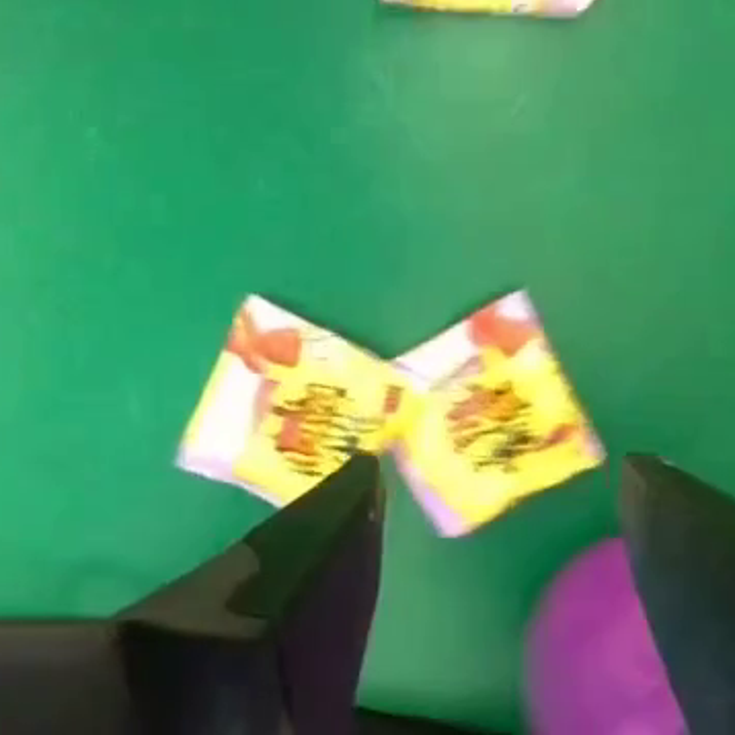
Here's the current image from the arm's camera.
How far should the end effector advance along its axis to be level with the yellow candy packet at (497, 440)? Answer: About 16.1 cm.
Sighting down the gripper, is the yellow candy packet at (497, 440) within 3 cm of that line? True or false? Answer: False.
